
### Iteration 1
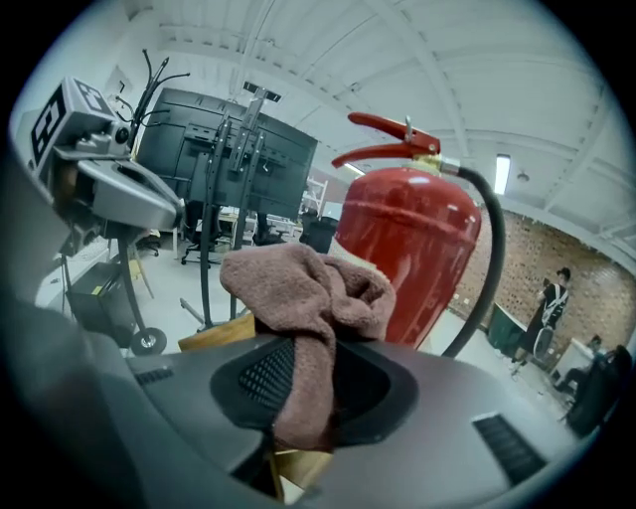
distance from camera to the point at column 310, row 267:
0.3 feet
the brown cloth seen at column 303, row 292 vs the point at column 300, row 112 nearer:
the brown cloth seen at column 303, row 292
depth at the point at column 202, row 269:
2.7 feet

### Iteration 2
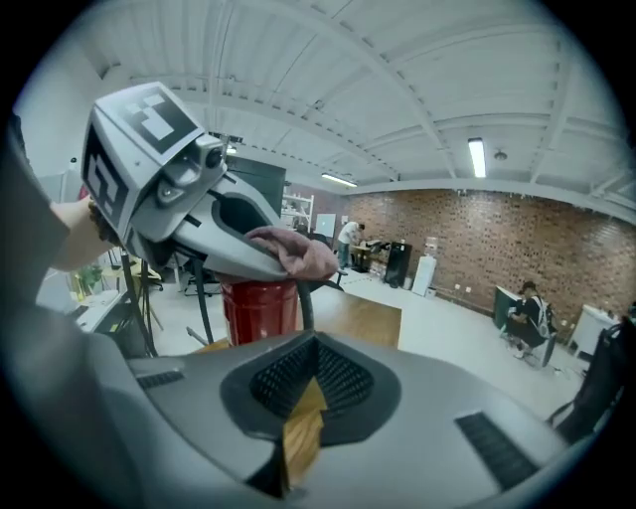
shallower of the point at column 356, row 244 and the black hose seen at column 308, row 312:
the black hose seen at column 308, row 312
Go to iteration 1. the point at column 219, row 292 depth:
4.9 feet
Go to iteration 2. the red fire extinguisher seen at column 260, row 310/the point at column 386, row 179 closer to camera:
the red fire extinguisher seen at column 260, row 310
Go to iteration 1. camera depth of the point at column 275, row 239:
8.5 feet
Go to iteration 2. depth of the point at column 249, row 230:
0.5 feet
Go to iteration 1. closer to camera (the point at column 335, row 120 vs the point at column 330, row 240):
the point at column 330, row 240
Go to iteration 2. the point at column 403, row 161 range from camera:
9.2 feet
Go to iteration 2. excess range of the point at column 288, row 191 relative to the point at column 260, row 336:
12.0 feet
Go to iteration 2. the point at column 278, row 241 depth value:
0.5 feet
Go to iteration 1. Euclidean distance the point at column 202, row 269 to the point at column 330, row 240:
4.9 feet
